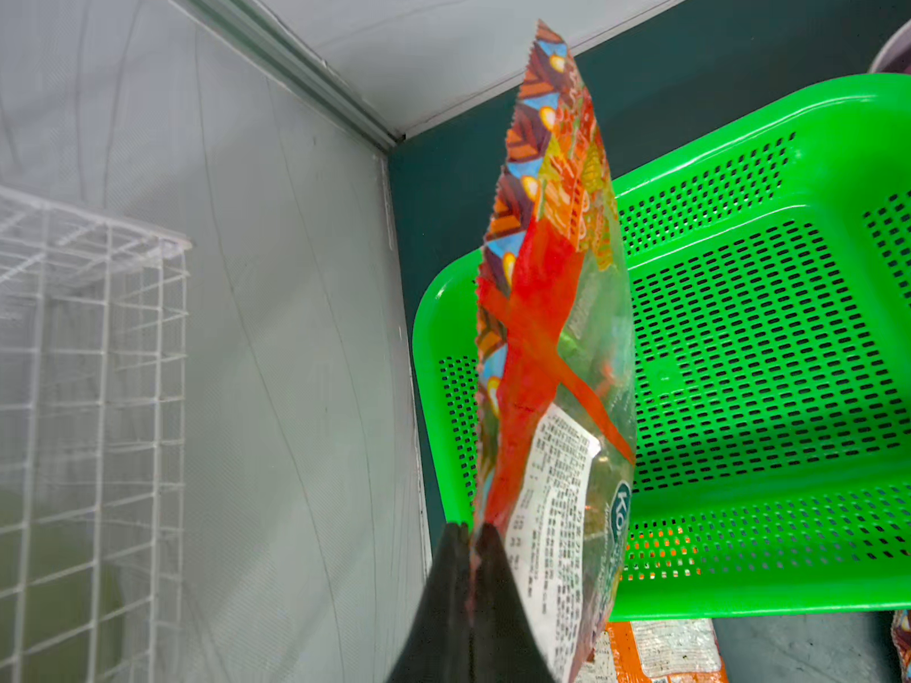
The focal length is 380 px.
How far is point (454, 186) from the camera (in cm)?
45.5
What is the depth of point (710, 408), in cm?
32.1
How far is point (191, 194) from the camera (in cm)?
30.1
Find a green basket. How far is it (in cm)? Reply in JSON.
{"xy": [825, 233], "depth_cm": 29.6}
